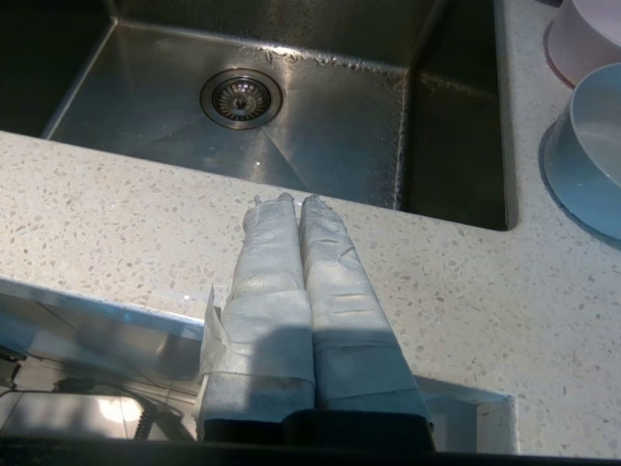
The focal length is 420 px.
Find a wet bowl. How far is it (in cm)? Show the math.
Position in the image: (605, 151)
Edge pixels: (604, 66), (604, 233)
Apparent size = 233 − 66 = 167 px
Actual size ≈ 11.0 cm
Distance from the camera = focal length × actual size / apparent size = 420 × 11.0 / 167 = 27.7 cm
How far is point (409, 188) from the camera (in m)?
0.518
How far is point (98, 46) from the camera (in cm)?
64.2
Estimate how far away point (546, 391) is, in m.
0.220
